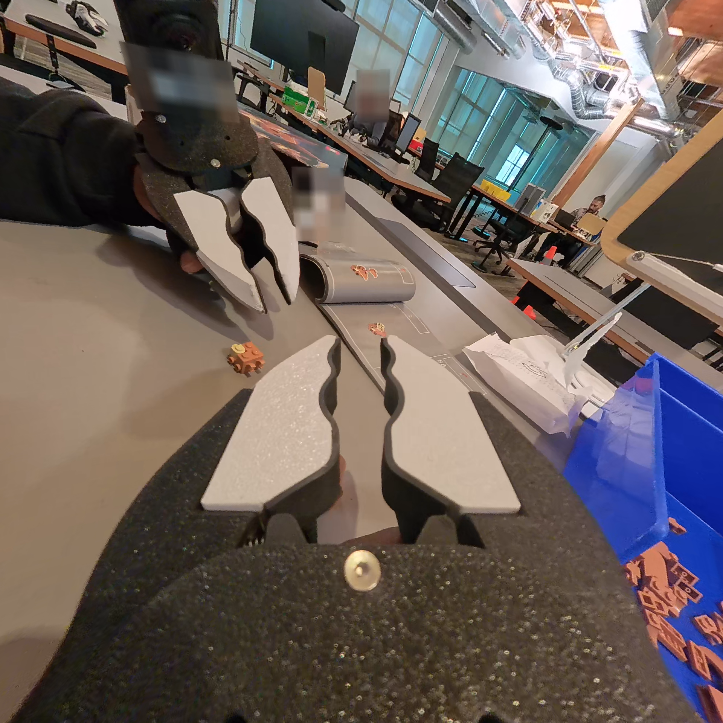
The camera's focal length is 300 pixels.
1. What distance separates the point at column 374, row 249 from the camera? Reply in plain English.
Measured from the camera, the point at column 374, row 249 is 510 millimeters away.
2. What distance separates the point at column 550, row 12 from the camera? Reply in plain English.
Measured from the camera, the point at column 550, row 12 is 4528 millimeters away.
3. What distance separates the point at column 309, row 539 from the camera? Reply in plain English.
Measured from the camera, the point at column 309, row 539 is 153 millimeters away.
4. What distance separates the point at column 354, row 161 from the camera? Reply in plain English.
Measured from the camera, the point at column 354, row 161 is 2588 millimeters away.
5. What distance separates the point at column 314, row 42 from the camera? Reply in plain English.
Measured from the camera, the point at column 314, row 42 is 2681 millimeters away.
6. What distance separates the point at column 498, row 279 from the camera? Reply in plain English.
Measured from the camera, the point at column 498, row 279 is 4089 millimeters away.
